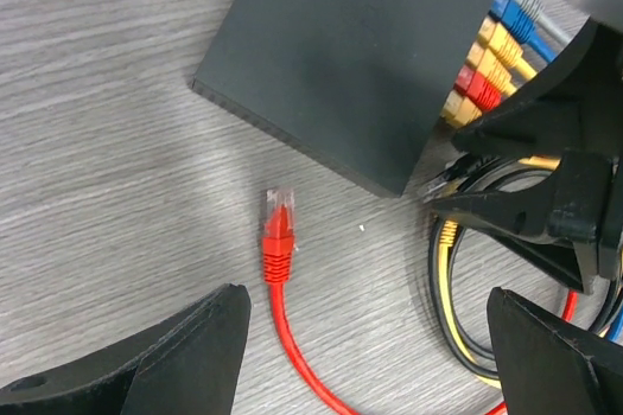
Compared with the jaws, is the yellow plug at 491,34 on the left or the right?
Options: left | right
right

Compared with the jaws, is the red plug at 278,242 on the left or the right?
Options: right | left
left

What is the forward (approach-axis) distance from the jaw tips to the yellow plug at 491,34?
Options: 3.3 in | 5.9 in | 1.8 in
5.9 in

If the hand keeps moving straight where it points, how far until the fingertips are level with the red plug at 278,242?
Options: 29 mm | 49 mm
49 mm

